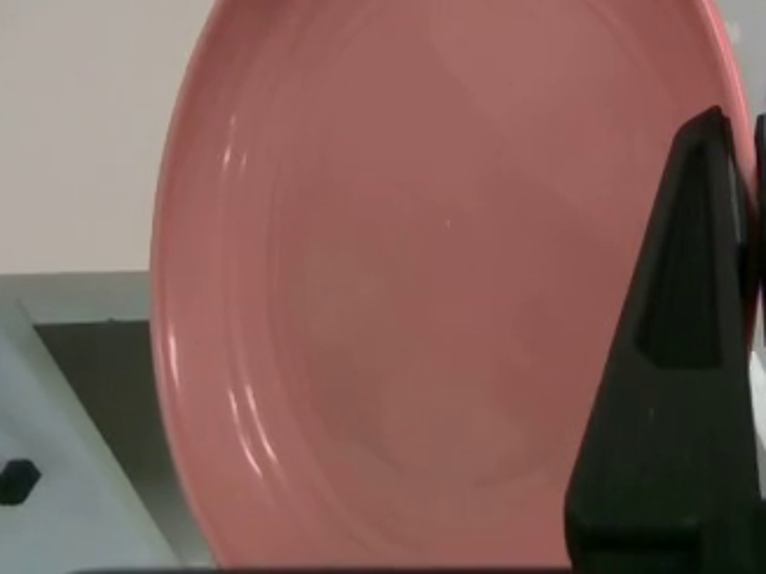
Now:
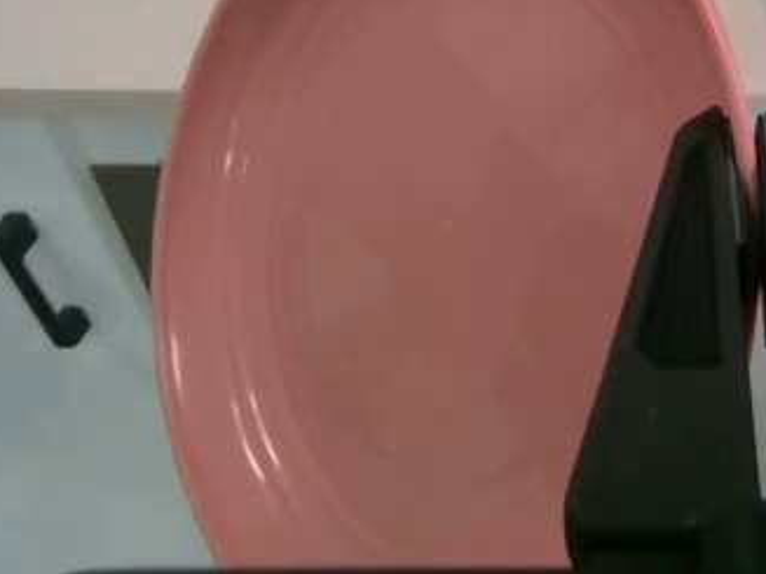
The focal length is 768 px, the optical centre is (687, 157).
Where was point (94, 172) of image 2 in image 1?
[39, 332]
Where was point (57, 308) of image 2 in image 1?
[0, 465]
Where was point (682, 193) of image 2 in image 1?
on the gripper
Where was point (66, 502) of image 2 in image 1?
out of view
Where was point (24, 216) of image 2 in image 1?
out of view
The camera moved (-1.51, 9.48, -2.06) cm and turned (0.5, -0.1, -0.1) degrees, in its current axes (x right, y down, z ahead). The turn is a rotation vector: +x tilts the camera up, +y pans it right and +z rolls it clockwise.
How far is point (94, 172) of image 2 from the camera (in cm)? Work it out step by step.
Match in image 1: (39, 332)
Lens distortion: small
Corrected for the turn = (39, 332) rotated by (-0.5, 0.1, 0.1) degrees = (40, 338)
Disparity in y = 338 - 172 = 166 px
Pixels from centre = 338 - 157 = 181 px
Depth = (focal length * move down - pixels from centre * move ahead) / disparity = (768 * 9.48 - 181 * (-2.06)) / 166 = (7280.64 - (-372.86)) / 166 = 7653.5 / 166 = 46.1 cm
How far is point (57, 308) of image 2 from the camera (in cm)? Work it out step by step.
Match in image 1: (0, 465)
Lens distortion: small
Corrected for the turn = (0, 465) rotated by (-0.5, 0.1, 0.1) degrees = (-1, 471)
Disparity in y = 471 - 308 = 163 px
Pixels from centre = 471 - 157 = 314 px
Depth = (focal length * move down - pixels from centre * move ahead) / disparity = (768 * 9.48 - 314 * (-2.06)) / 163 = (7280.64 - (-646.84)) / 163 = 7927.48 / 163 = 48.6 cm
